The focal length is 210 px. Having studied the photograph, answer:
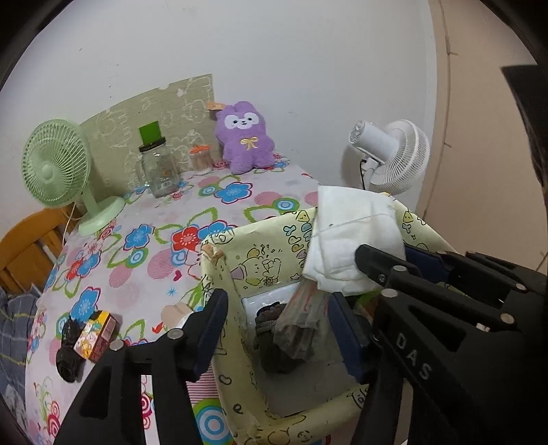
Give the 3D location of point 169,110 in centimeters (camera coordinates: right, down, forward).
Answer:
(-30.4, -36.6, 45.9)

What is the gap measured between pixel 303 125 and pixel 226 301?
2.240 ft

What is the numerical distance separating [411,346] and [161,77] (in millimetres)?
688

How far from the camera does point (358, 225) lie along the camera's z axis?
14.4 centimetres

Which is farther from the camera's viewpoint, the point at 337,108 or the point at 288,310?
the point at 337,108

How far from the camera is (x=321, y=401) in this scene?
13.8 centimetres

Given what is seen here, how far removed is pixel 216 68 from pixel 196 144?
9.62 inches

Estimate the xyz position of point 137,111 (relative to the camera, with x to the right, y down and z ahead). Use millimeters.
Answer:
(-393, -361, 418)

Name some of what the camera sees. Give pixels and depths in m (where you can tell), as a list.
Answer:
- cotton-swab jar [202, 159]: 0.514 m
- purple plush bunny [245, 137]: 0.478 m
- green lid [150, 133]: 0.378 m
- clear plastic bag [303, 315]
- flowered tablecloth [144, 240]: 0.342 m
- green desk fan [57, 171]

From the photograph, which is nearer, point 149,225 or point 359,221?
point 359,221

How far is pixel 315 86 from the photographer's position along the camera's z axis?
21.83 inches

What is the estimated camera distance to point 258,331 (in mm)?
166

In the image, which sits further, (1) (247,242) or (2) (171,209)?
(2) (171,209)

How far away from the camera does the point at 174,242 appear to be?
1.077ft

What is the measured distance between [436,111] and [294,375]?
123.8 centimetres

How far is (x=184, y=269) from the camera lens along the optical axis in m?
0.279

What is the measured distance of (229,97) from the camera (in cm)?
50.2

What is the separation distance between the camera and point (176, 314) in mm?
204
